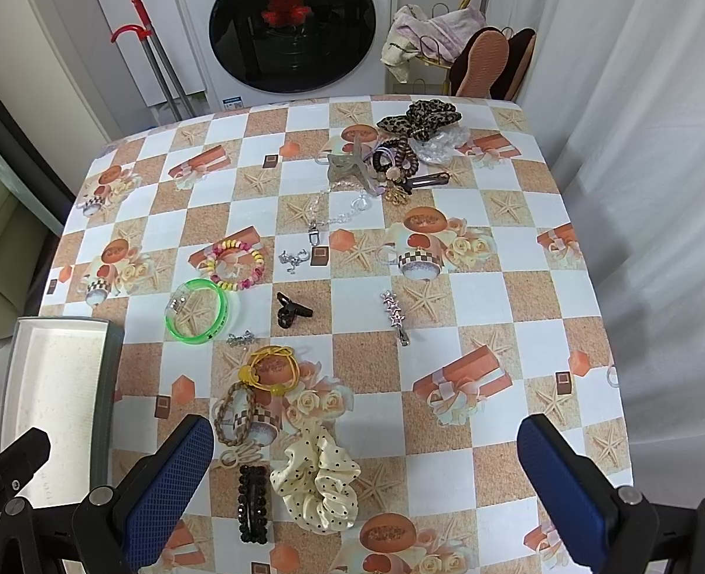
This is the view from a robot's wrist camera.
From this vantage point, how far off is the surface at [514, 563]? In centimeters, please.
25.2
From this vantage point, how far off is the surface at [289, 383]? In centimeters, please.
35.1
From this vantage point, how far off is the cream dotted scrunchie near [319, 482]? In centimeters, please.
27.5
From this vantage point, how far off is the leopard scrunchie near [419, 116]? In centimeters, please.
46.9
From this vantage point, how far off is the black beaded clip near [255, 503]? In centimeters, please.
29.1
From this vantage point, how far off is the surface at [110, 280]? In centimeters, please.
41.8
Camera-to-washing machine near [292, 15] range? In centimeters, please.
81.3
Find the distance between the cream dotted scrunchie near [319, 482] and the black beaded clip near [255, 503]. In centimeters, please.
7.9
